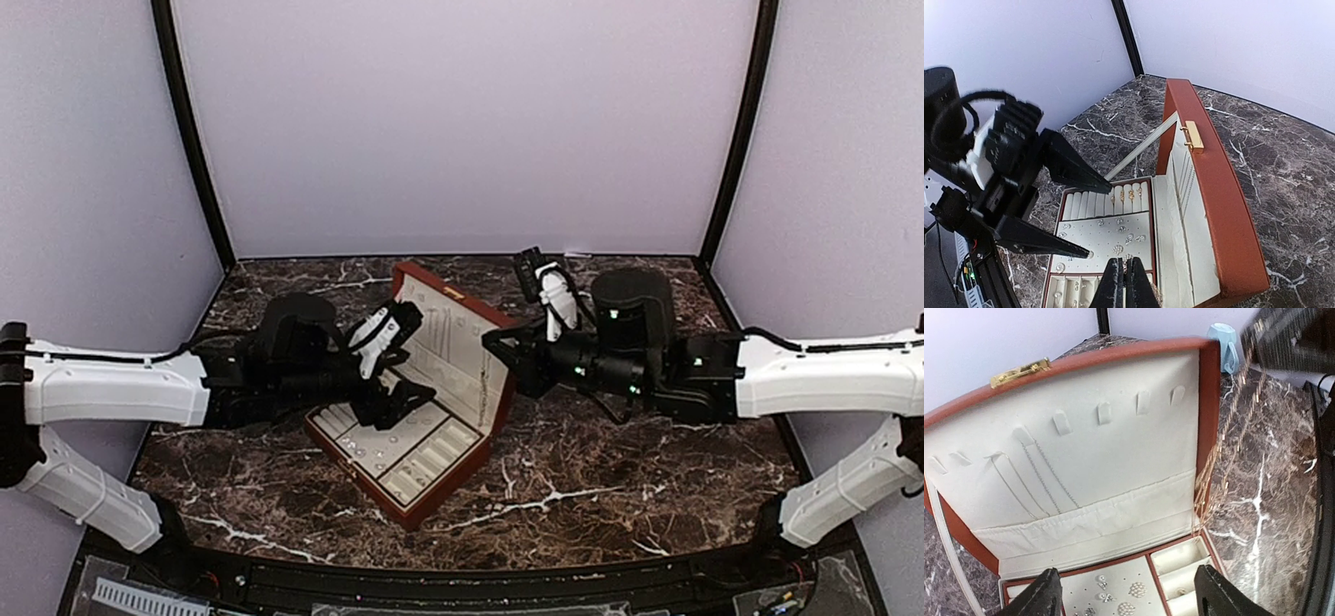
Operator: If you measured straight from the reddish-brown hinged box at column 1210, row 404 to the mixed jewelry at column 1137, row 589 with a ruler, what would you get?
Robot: 164 millimeters
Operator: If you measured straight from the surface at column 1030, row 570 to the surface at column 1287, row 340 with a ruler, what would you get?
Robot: 256 millimeters
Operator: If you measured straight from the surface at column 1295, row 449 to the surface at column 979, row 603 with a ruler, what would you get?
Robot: 575 millimeters
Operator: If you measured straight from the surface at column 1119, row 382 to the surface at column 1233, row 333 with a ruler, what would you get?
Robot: 463 millimeters
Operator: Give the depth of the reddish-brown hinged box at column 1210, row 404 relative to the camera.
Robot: 141 millimeters
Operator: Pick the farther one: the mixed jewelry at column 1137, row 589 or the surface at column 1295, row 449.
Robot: the surface at column 1295, row 449
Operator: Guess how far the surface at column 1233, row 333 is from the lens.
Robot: 413 millimeters
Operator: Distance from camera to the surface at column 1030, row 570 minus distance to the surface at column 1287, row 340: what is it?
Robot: 133 millimeters
